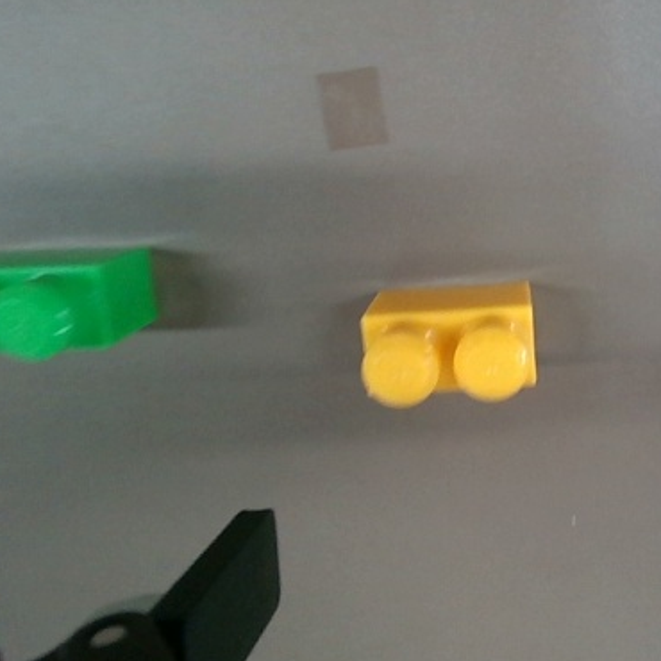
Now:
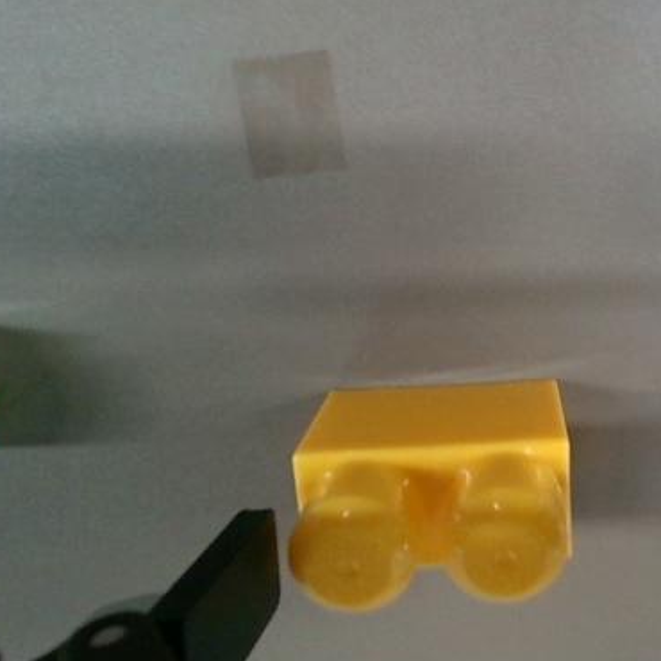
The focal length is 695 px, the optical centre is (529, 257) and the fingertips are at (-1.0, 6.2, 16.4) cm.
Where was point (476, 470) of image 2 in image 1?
[473, 324]
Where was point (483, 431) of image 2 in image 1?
[477, 304]
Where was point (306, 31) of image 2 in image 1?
[362, 55]
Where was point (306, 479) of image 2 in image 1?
[369, 329]
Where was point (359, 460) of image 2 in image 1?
[401, 319]
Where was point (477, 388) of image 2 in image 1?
[476, 287]
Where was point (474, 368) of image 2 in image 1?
[473, 275]
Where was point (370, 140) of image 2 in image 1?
[404, 124]
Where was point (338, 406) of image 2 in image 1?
[386, 296]
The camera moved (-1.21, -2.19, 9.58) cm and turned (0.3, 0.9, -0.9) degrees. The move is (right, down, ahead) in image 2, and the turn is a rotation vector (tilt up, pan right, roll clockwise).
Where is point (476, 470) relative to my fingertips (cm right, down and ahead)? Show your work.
Same point in image 1: (473, 324)
Lens distortion: small
Corrected for the turn = (473, 324) rotated by (-0.3, -0.9, 0.9) degrees = (461, 327)
Shift in y = 327 − 470 = -143 px
Pixels from centre = 327 − 257 = 70 px
Depth = (focal length × move down − pixels from centre × move ahead) / shift = (695 × (-2.19) − 70 × 9.58) / (-143) = (-1522.05 − 670.6) / (-143) = -2192.65 / (-143) = 15.3 cm
Right of the camera = (x − centre x) × depth / focal length = (476 − 529) × 15.3 / 695 = -1.2 cm
Down from the camera = (y − centre y) × depth / focal length = (470 − 257) × 15.3 / 695 = 4.7 cm
Offset = (right, down, depth) − fingertips = (-1.2, 4.7, 15.3) − (-1.0, 6.2, 16.4) = (-0.2, -1.5, -1.1) cm
Between the fingers? maybe
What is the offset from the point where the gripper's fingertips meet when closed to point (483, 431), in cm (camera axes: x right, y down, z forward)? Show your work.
Same point in image 1: (477, 304)
Lens distortion: small
Corrected for the turn = (477, 304) rotated by (-0.3, -0.9, 0.9) degrees = (465, 307)
Shift in y = 307 − 431 = -124 px
Pixels from centre = 307 − 257 = 50 px
Depth = (focal length × move down − pixels from centre × move ahead) / shift = (695 × (-2.19) − 50 × 9.58) / (-124) = (-1522.05 − 479) / (-124) = -2001.05 / (-124) = 16.1 cm
Right of the camera = (x − centre x) × depth / focal length = (483 − 529) × 16.1 / 695 = -1.1 cm
Down from the camera = (y − centre y) × depth / focal length = (431 − 257) × 16.1 / 695 = 4.0 cm
Offset = (right, down, depth) − fingertips = (-1.1, 4.0, 16.1) − (-1.0, 6.2, 16.4) = (-0.1, -2.2, -0.3) cm
Between the fingers? no
